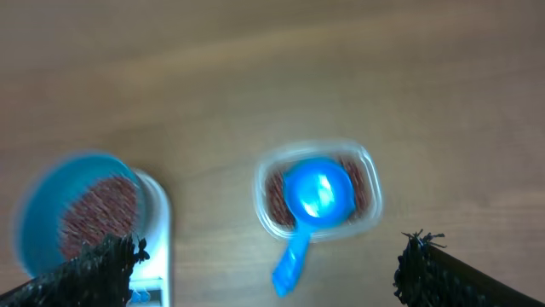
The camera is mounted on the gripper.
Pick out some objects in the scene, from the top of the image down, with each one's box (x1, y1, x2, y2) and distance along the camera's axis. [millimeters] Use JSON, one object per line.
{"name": "clear plastic container", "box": [254, 140, 382, 242], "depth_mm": 378}
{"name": "blue bowl", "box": [15, 153, 146, 276], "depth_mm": 364}
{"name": "blue plastic scoop", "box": [272, 158, 355, 297], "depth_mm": 358}
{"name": "white kitchen scale", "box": [127, 170, 171, 307], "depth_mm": 392}

